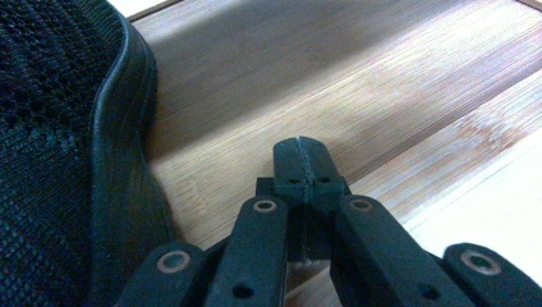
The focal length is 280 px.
Which one is closer to the lens, the spot at x=301, y=165 or the spot at x=340, y=147, in this image? Answer: The spot at x=301, y=165
ok so the spot at x=358, y=87 and the spot at x=377, y=224, which one is further away from the camera in this shot Answer: The spot at x=358, y=87
Distance from camera: which is greater, the spot at x=283, y=201 or the spot at x=239, y=53? Answer: The spot at x=239, y=53
What's the z-distance of the spot at x=518, y=201 from the camera? Answer: 10.1 centimetres
From the spot at x=377, y=224, how far is the spot at x=239, y=53? Answer: 13.4 centimetres
